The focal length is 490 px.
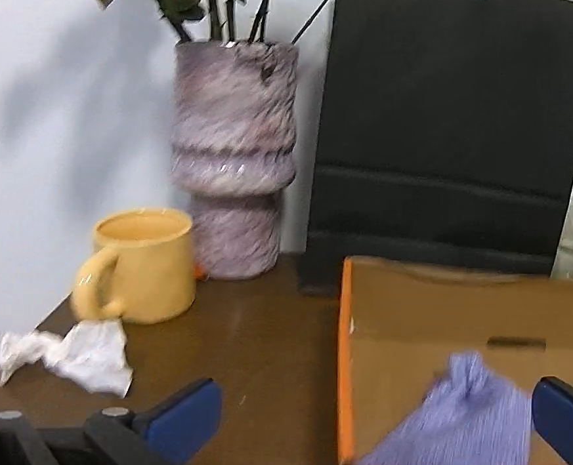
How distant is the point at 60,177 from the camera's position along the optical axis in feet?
2.10

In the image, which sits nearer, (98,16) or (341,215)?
(341,215)

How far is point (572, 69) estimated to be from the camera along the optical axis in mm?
386

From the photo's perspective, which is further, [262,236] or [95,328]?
[262,236]

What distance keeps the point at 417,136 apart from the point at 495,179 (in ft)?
0.28

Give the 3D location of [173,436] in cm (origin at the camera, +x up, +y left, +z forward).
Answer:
(-4.9, 2.9, 11.1)

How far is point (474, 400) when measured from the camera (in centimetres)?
28.8

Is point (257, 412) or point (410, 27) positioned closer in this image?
point (257, 412)

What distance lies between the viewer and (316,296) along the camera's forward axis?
493 mm

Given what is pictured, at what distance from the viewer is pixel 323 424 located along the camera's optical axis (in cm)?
31.4

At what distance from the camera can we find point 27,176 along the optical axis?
0.65m

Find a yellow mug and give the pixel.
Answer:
(144, 267)

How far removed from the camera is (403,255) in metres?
0.48

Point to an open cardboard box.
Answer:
(343, 346)

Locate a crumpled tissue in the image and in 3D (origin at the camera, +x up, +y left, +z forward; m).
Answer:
(72, 353), at (-0.089, 0.170, 0.349)

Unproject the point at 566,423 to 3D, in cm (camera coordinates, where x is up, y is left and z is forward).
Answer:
(-5.0, -7.1, 10.4)

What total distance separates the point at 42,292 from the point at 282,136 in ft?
1.60

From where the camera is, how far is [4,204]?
67.0 centimetres

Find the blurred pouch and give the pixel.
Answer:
[458,419]

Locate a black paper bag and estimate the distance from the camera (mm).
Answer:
[445,130], 436 mm

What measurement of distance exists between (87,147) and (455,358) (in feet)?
1.73

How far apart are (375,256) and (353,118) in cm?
13.7
